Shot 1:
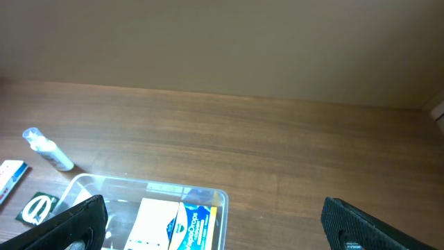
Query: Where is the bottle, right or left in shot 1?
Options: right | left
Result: left
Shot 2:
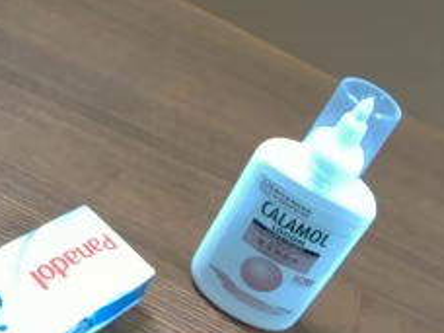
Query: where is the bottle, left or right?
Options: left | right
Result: right
